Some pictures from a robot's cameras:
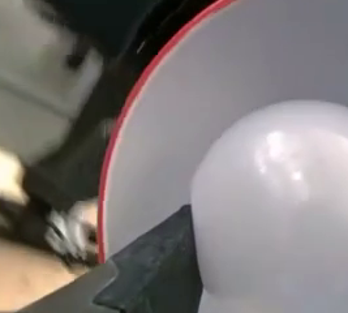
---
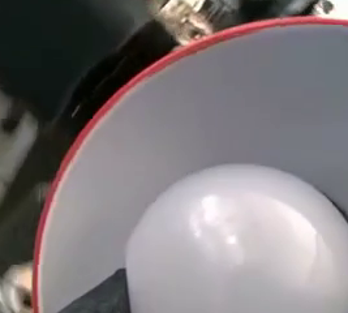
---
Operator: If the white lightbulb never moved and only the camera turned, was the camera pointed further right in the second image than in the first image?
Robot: yes
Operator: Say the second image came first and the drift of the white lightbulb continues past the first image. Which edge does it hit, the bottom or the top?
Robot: the top
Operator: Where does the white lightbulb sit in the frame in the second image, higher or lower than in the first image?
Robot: lower
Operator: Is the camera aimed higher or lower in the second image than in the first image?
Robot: higher
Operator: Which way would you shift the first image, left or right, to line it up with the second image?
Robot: left
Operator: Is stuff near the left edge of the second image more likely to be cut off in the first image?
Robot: no
